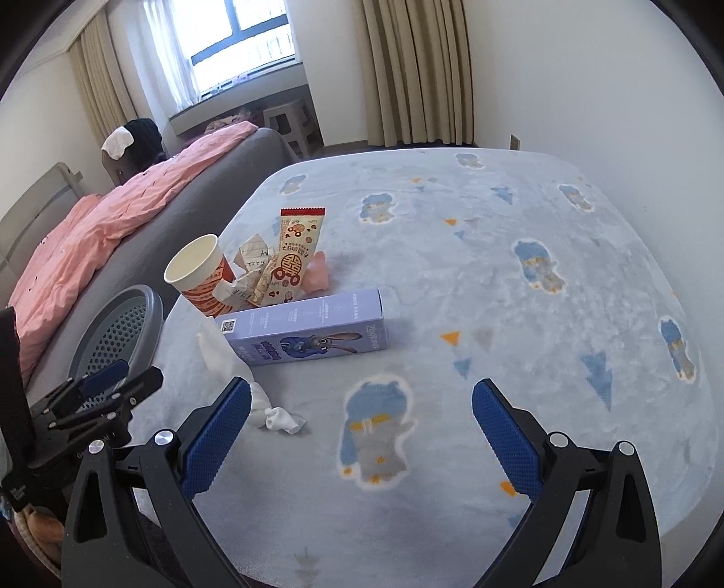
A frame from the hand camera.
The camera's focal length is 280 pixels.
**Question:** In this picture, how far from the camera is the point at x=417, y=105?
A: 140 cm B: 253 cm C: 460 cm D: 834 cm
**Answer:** A

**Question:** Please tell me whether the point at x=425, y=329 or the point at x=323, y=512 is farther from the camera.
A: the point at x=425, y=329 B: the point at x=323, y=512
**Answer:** A

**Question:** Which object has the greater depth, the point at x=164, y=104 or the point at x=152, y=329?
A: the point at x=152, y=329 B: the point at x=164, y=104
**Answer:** B

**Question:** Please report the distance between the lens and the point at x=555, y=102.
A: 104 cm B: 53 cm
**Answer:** B

